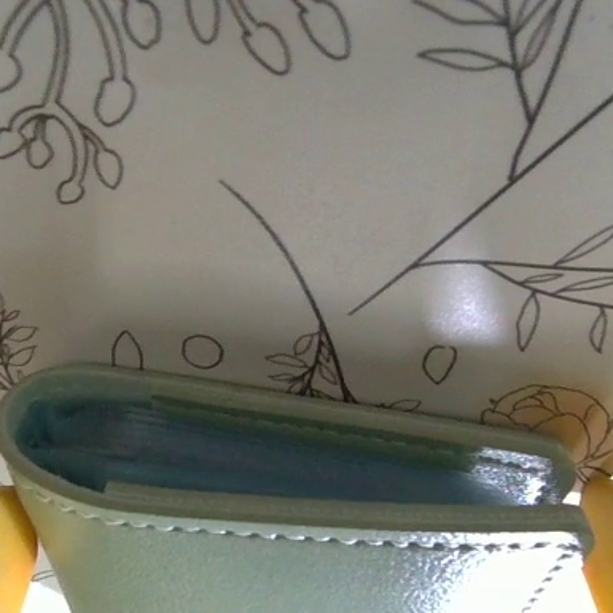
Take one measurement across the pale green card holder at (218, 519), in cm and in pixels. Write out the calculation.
True span ≈ 6.8 cm
Opposite edges: (27, 511), (580, 511)
Span in the image = 580 − 27 = 553 px
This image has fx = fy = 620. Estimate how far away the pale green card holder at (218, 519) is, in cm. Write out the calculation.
Distance = focal length × true span / span in the image = 620 × 6.8 / 553 = 7.6 cm
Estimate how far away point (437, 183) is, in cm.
6.2
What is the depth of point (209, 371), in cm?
8.5
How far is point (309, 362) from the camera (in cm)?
8.1
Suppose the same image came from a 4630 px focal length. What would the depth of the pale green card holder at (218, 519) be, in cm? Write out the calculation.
Distance = focal length × true span / span in the image = 4630 × 6.8 / 553 = 56.9 cm
